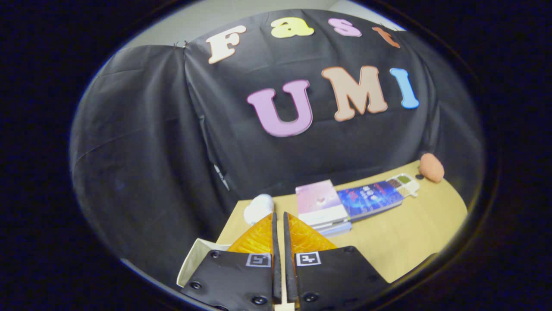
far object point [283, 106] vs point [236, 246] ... Point [283, 106]
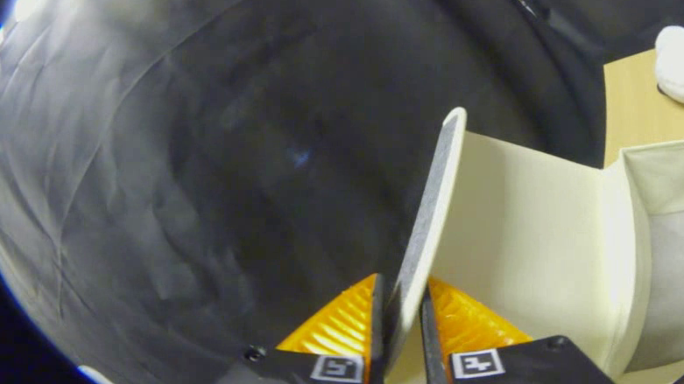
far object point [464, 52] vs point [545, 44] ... Point [545, 44]
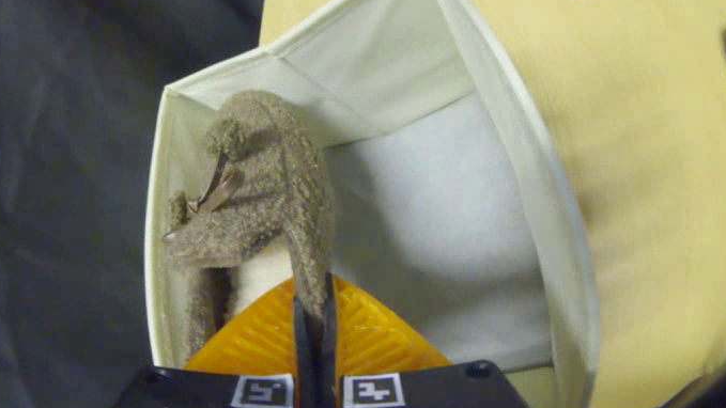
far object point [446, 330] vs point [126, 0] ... Point [126, 0]
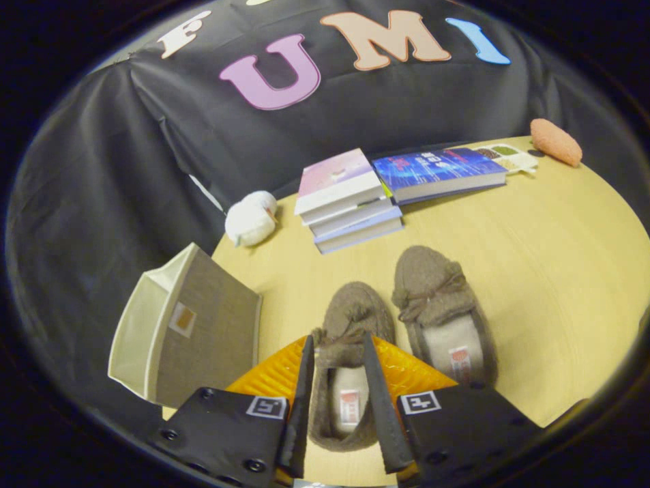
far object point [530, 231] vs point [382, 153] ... Point [382, 153]
